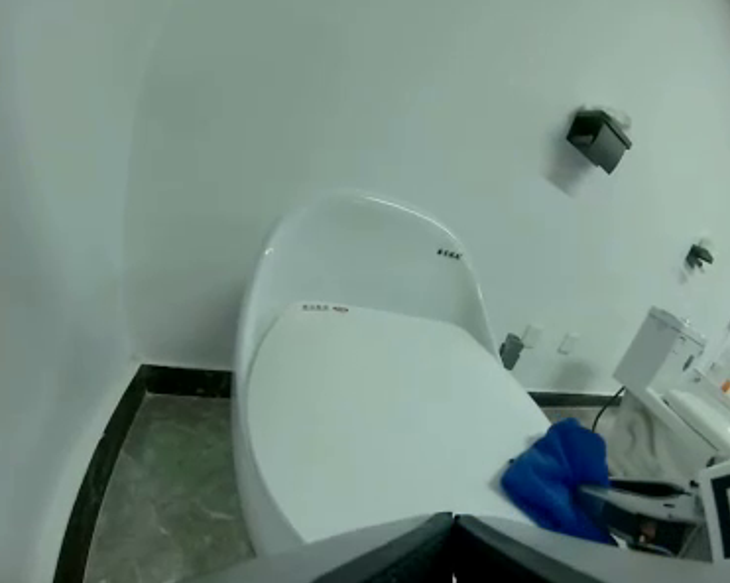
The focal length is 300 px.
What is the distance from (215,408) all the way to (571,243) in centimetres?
124.3

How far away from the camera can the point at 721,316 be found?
1.432 meters

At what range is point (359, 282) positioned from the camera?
1.608ft

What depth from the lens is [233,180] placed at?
685 millimetres

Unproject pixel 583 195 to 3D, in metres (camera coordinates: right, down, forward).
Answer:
(0.702, -0.367, 0.844)

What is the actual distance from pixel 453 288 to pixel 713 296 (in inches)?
96.37

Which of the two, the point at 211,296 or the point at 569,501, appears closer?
the point at 569,501

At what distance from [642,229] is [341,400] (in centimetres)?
140.3

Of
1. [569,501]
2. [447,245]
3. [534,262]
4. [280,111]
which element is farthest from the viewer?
[534,262]

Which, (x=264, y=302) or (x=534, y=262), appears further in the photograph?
(x=534, y=262)

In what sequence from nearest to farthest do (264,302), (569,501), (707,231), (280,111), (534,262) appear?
1. (569,501)
2. (264,302)
3. (280,111)
4. (534,262)
5. (707,231)

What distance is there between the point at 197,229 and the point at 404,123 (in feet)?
1.731

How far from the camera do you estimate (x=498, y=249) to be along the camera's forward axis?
0.862 m

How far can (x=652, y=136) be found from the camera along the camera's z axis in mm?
791

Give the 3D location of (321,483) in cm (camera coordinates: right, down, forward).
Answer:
(-3.8, 13.4, 19.0)

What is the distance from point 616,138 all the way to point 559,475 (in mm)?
979

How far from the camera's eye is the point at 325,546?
6.9cm

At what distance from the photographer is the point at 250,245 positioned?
74.0cm

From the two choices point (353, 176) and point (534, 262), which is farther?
point (534, 262)

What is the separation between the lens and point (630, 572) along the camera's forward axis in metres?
0.030

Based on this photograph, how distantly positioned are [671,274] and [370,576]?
191.1 cm

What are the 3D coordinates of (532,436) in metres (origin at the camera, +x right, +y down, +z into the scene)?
(0.188, 0.162, 0.274)

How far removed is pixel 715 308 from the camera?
134.8 cm
